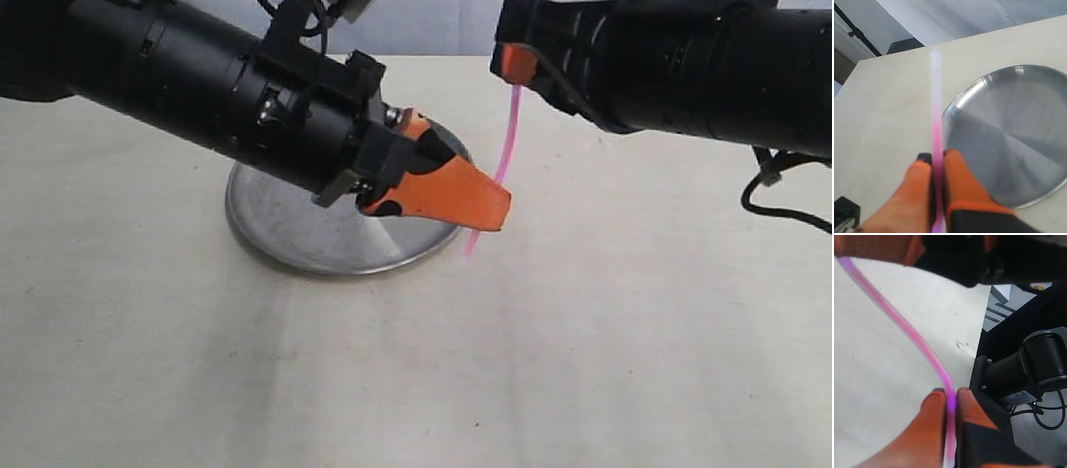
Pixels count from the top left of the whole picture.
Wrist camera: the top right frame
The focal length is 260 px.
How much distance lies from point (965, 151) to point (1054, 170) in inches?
5.72

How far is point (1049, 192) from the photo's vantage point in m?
0.34

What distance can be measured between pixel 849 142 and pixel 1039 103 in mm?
481

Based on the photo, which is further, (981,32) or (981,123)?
(981,32)

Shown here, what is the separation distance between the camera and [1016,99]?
445 mm

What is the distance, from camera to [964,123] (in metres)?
0.48

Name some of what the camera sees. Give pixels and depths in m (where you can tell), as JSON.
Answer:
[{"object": "plate", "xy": [1031, 140], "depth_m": 0.391}, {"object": "stick", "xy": [936, 100]}]

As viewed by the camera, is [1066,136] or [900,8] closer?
[1066,136]

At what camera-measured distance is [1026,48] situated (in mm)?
499

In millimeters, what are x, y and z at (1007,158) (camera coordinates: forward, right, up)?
(395, 85, -62)

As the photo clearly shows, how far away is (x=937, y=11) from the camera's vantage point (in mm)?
775

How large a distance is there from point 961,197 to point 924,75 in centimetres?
58.1

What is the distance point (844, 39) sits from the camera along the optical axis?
1.61 m

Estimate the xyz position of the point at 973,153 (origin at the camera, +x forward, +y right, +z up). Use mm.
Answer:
(433, 38, -60)

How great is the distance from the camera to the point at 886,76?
745 millimetres

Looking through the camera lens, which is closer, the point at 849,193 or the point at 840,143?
the point at 849,193

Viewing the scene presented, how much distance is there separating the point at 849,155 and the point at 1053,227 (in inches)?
19.13

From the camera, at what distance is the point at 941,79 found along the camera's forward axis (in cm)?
59.3
